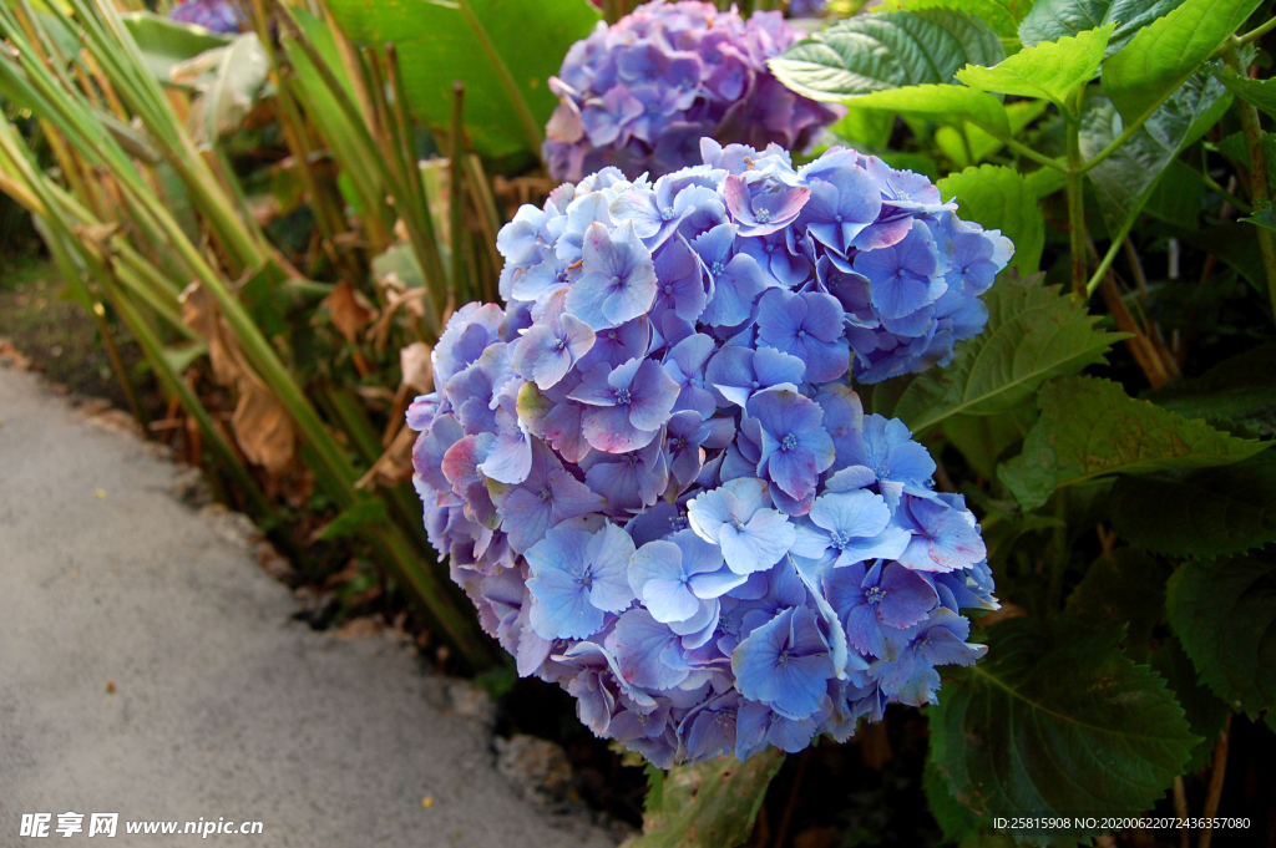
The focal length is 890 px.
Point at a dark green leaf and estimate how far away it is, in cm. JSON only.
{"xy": [1058, 729], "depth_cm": 31.5}
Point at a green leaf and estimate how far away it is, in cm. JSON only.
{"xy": [885, 52], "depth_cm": 34.3}
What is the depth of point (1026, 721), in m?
0.324
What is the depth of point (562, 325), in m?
0.254
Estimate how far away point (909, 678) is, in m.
0.250
